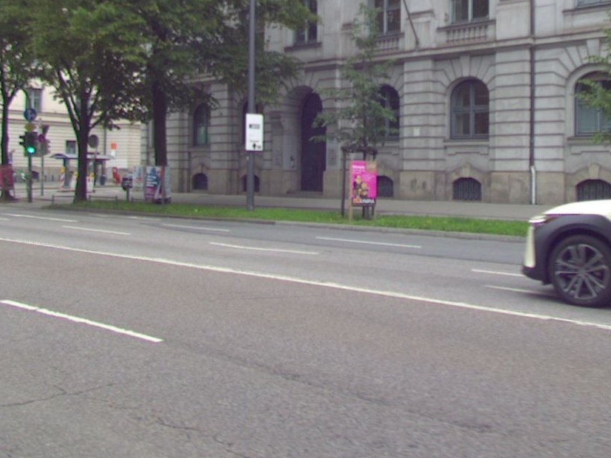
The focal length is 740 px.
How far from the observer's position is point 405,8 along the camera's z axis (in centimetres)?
3013

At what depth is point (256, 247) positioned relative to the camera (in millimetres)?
16684

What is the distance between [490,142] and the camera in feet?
91.5

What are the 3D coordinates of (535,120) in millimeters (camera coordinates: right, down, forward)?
(8490, -3849, 26512)

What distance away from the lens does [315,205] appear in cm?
3379

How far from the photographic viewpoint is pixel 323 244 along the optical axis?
17420 mm

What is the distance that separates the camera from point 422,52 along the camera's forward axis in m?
29.4

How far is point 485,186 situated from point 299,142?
428 inches

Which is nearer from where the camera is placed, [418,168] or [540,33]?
[540,33]

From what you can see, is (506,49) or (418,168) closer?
(506,49)

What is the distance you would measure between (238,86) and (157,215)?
6.47 metres

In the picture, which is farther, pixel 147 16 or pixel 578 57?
pixel 578 57

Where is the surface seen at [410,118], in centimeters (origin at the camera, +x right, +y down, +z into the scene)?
(435, -441, 2999)

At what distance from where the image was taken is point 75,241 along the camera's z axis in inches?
694

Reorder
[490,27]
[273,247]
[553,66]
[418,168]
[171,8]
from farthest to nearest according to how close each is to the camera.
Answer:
[418,168] → [490,27] → [553,66] → [171,8] → [273,247]

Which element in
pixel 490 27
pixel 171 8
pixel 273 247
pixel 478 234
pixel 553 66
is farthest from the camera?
pixel 490 27

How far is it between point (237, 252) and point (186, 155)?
2700cm

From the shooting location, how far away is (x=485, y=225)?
2197cm

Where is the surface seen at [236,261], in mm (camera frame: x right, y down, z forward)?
(-1179, 537, 13007)

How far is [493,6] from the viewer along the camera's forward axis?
27.4m

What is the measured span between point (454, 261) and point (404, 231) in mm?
5539

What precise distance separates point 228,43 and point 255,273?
71.9 ft

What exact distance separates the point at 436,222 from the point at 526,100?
6672 millimetres
